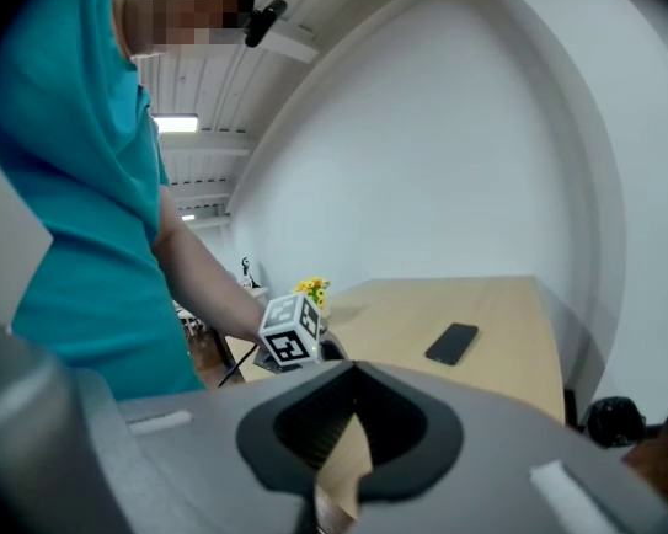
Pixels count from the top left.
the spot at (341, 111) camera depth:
118.0 centimetres
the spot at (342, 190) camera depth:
136.5 centimetres
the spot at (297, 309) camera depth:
25.3 centimetres
